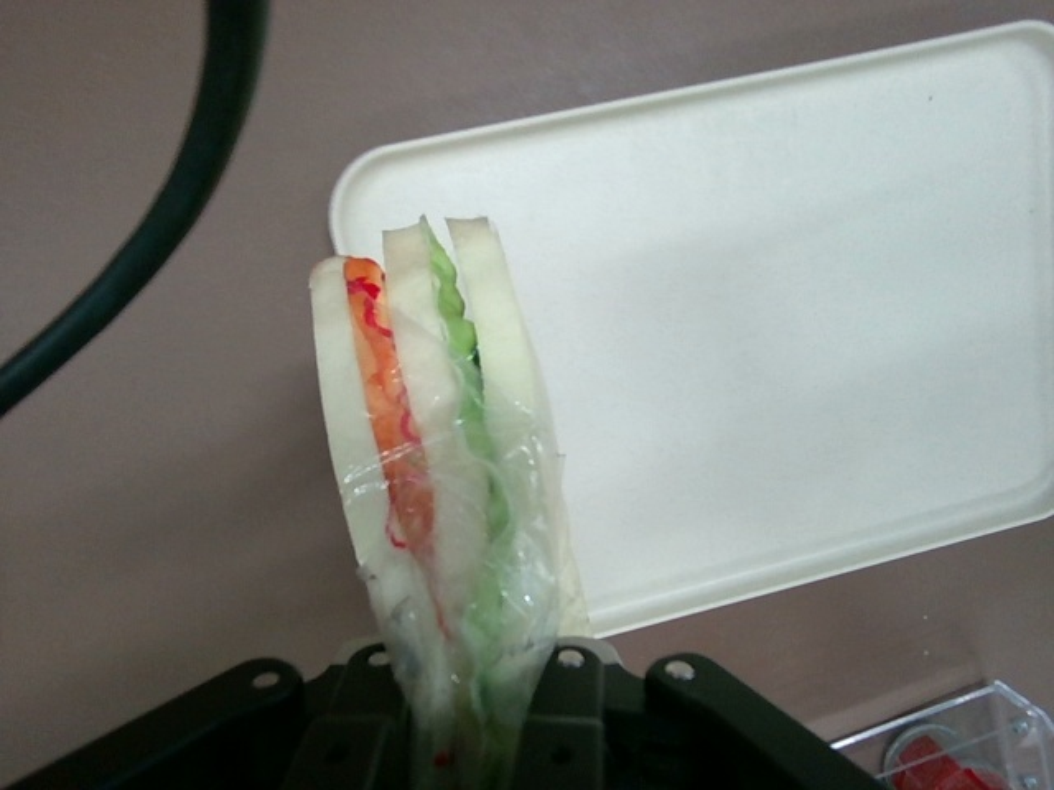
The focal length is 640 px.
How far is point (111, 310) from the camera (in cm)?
22.8
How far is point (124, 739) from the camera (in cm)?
9.6
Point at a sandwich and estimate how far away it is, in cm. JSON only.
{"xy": [437, 496], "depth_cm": 11.9}
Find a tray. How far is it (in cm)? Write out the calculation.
Position in the image: (789, 329)
Opposite edges: (684, 89), (781, 590)
Apparent size = √((781 - 684)² + (590 - 89)²) = 510 px
Real size ≈ 27.0 cm
Distance = focal length · real size / apparent size = 640 · 27.0 / 510 = 33.9 cm
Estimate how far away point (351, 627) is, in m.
0.339
